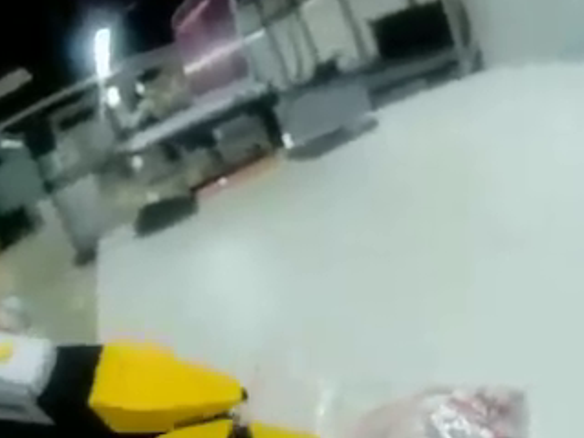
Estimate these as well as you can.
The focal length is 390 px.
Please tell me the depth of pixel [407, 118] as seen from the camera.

Estimated at 686 mm.

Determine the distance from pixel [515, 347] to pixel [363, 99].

I get 2246 mm.

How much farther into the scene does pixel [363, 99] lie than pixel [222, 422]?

Depth difference is 2130 mm.

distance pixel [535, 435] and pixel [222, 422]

~114 mm

